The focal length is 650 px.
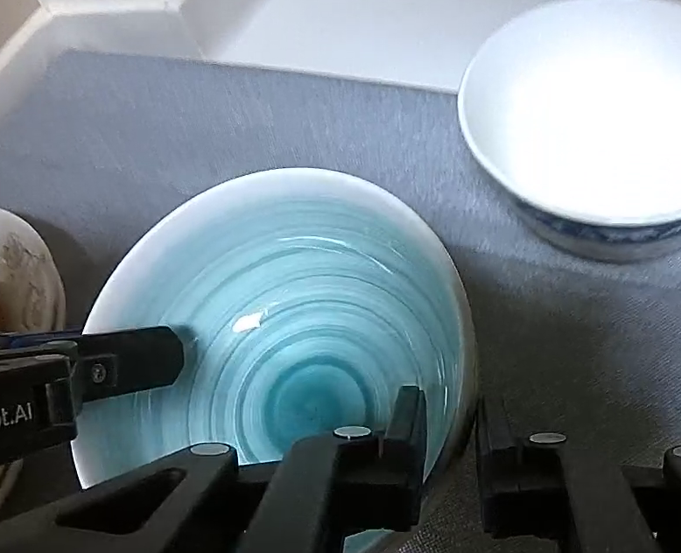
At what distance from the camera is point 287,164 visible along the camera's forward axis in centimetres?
31.8

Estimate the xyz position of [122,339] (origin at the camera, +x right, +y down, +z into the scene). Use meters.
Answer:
(-0.056, 0.016, 0.160)

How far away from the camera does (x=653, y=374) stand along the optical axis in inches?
8.11

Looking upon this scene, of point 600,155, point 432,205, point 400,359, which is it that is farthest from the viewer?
point 432,205

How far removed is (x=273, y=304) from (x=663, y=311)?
13.9 centimetres

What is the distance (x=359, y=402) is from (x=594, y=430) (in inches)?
3.33

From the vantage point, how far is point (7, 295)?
0.311 metres

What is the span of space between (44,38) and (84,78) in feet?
0.218

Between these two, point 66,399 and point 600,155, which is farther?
point 600,155

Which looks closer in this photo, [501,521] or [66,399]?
[501,521]

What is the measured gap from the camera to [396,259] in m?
0.162

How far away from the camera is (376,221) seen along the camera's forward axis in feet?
0.532

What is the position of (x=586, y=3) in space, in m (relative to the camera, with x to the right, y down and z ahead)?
(0.097, -0.112, 0.236)

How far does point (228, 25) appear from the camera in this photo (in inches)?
15.84

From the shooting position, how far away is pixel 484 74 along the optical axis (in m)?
0.236

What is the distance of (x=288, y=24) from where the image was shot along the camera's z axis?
1.314ft

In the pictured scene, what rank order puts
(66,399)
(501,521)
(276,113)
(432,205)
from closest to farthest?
(501,521)
(66,399)
(432,205)
(276,113)

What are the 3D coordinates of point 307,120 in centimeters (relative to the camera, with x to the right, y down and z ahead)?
(-1.8, -7.9, 32.7)

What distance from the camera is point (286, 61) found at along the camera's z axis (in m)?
0.377

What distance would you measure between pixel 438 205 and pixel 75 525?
0.225 m

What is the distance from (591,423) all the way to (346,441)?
137 millimetres

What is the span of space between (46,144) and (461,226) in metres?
0.278
